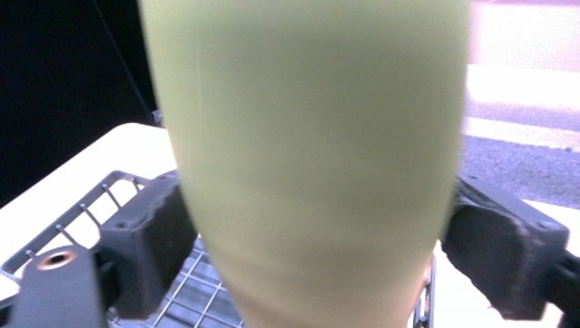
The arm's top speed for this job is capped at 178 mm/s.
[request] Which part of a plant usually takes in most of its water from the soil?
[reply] The roots
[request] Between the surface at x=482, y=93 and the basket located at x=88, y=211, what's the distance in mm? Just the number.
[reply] 1771
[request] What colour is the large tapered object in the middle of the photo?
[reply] It is pale green.
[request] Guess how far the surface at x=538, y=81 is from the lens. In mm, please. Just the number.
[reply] 1329
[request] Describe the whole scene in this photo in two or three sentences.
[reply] A large, smooth, pale green object that narrows towards the bottom fills the middle of the view, with a dark gripper finger on either side of it. Behind it are a dark wire basket and a white surface. The background is black at the upper left and bright with a pinkish-purple tint at the upper right.
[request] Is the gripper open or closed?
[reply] Open
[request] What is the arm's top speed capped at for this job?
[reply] The arm's top speed is capped at 178 mm/s.
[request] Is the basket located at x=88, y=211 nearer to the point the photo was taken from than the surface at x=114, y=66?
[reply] yes
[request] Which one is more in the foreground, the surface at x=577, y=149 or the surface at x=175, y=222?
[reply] surface at x=175, y=222
